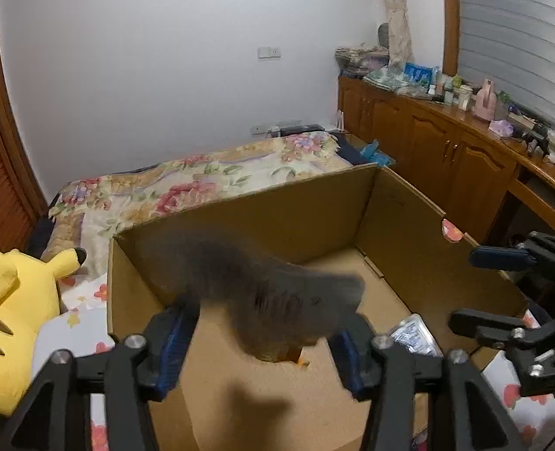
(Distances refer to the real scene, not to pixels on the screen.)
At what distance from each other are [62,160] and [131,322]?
2.014m

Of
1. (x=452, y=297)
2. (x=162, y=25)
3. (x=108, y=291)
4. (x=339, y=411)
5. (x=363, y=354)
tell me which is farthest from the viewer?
(x=162, y=25)

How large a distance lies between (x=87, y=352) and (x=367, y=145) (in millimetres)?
1858

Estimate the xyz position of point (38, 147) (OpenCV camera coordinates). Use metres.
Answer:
(-1.725, -0.563, 1.300)

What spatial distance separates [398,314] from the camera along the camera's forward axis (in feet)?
0.929

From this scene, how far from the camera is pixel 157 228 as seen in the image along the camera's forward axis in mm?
229

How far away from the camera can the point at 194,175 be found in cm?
107.7

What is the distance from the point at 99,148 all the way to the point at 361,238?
190.9cm

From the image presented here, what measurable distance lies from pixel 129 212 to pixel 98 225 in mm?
141

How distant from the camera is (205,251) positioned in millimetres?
85

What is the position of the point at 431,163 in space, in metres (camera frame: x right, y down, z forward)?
(0.892, -0.351, 1.337)

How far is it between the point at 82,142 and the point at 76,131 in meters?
0.098

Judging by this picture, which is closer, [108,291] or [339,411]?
[108,291]

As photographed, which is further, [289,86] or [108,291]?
[289,86]

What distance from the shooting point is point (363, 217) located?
0.341 m

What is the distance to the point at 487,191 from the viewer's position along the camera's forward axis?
3.290ft

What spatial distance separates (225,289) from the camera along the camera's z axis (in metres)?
0.085

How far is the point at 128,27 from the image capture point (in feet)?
3.729

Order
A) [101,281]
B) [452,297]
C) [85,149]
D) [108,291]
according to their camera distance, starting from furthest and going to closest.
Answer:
[85,149], [101,281], [452,297], [108,291]

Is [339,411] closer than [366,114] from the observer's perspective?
Yes

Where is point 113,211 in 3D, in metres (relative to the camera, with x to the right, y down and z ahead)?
(-0.630, -0.052, 0.898)

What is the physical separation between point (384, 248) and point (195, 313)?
0.278 m

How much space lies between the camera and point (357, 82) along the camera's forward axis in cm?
170.2
